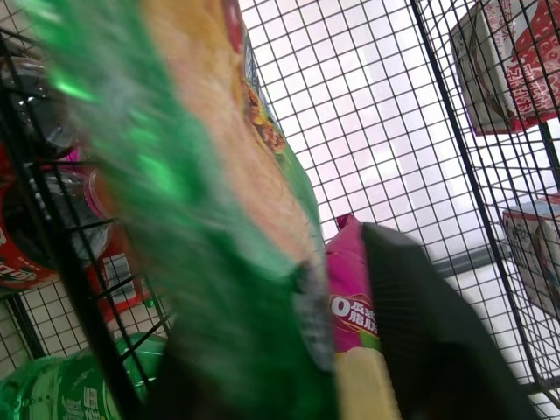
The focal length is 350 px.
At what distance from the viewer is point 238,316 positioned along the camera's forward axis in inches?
2.57

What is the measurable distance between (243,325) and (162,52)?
5.0cm

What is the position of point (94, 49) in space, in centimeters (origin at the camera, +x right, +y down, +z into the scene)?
(-2.7, -2.3, 5.0)

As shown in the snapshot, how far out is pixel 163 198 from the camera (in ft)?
0.188

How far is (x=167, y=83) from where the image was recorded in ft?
0.180

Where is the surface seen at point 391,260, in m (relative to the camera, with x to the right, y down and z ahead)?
(0.025, 0.011, 0.075)

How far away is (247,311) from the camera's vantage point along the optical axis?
66 mm

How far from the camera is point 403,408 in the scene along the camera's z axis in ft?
0.225

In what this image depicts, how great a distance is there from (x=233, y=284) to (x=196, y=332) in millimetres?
11

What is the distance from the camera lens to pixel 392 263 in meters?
0.074

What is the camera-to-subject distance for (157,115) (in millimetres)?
55

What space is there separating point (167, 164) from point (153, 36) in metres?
0.020

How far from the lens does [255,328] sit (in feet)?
0.220

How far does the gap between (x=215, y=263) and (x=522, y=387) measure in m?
0.056

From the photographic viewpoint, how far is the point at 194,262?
0.062 metres

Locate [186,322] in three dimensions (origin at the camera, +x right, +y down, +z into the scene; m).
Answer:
(-0.017, 0.021, 0.063)

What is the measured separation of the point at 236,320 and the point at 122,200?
3.0cm
